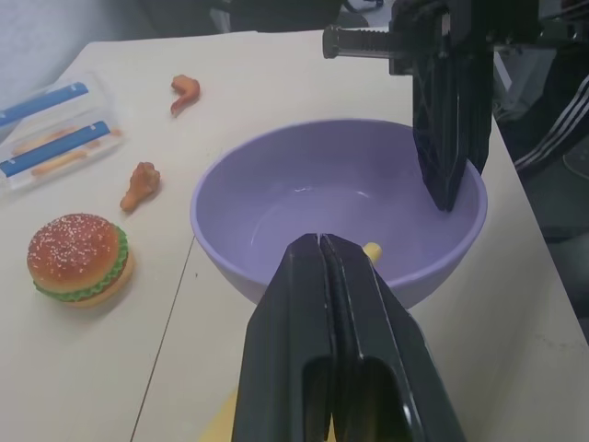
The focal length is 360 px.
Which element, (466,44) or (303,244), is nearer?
(303,244)

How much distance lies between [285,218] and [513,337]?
0.198m

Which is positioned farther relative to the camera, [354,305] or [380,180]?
[380,180]

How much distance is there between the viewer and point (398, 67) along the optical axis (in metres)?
0.191

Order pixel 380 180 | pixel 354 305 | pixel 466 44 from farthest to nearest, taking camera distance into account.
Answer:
pixel 380 180 > pixel 466 44 > pixel 354 305

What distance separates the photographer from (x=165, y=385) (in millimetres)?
281

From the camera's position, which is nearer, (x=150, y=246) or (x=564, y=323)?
(x=564, y=323)

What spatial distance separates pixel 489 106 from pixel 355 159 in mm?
80

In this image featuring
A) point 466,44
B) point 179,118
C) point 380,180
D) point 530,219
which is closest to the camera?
point 466,44

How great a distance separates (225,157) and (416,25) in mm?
118

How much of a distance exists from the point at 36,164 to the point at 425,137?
503mm

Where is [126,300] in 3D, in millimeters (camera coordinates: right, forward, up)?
(-155, 336, -73)

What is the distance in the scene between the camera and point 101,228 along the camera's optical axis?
0.325m

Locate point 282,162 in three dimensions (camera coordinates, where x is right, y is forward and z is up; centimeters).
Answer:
(-0.6, 22.5, 3.7)

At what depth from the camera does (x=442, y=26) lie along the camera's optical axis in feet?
0.506

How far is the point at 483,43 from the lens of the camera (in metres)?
0.147

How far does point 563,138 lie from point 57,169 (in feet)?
3.618

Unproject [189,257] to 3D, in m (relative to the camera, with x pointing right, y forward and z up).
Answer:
(-0.103, 0.359, -0.035)

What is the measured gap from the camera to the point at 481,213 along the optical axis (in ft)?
0.454

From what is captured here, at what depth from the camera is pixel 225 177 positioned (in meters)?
0.203

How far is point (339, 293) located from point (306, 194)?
0.528 ft

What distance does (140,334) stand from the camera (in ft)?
1.024

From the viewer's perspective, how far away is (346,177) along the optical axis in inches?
8.86
